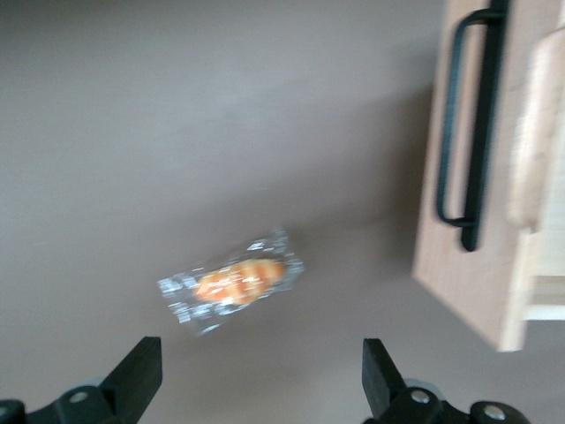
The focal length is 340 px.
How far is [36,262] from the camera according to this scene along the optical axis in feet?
1.649

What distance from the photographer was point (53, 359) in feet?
1.761

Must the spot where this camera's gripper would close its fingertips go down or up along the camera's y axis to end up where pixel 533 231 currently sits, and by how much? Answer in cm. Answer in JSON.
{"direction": "up", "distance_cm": 4.1}

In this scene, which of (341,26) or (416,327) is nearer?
(341,26)

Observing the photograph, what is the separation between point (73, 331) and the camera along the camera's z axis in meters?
0.530

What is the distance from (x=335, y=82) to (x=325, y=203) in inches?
6.90

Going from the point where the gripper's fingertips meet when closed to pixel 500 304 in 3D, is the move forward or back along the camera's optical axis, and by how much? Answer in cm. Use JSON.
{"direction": "forward", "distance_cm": 11.2}

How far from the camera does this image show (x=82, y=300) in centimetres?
52.1

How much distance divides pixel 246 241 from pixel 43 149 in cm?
30.9

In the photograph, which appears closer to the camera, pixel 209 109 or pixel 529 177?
pixel 529 177

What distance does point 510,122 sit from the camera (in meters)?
0.262

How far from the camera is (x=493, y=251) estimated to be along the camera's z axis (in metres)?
0.281

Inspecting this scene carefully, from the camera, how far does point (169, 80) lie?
466 millimetres

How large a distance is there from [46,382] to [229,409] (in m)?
0.296

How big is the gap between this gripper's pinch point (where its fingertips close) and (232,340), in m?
0.426

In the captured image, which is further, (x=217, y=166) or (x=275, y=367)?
(x=275, y=367)

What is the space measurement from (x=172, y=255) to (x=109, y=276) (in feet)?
0.332

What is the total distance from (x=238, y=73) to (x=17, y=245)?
1.327ft

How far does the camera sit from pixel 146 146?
481mm

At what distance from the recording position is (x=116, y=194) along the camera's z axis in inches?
19.37

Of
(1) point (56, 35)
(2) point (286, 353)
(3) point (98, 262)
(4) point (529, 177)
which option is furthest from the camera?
(2) point (286, 353)

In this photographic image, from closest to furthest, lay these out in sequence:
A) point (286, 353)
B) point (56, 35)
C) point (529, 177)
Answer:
point (529, 177), point (56, 35), point (286, 353)

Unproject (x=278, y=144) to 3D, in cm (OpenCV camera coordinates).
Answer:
(-0.9, -10.5, 49.8)

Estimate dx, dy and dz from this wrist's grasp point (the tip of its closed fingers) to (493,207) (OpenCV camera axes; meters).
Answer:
(0.184, -0.060, 0.117)

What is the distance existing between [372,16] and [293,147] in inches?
8.27

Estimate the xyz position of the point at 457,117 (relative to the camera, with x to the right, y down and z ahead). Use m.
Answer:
(0.162, -0.094, 0.320)

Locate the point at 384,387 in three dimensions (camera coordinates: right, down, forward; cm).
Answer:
(3.3, 5.6, 11.2)
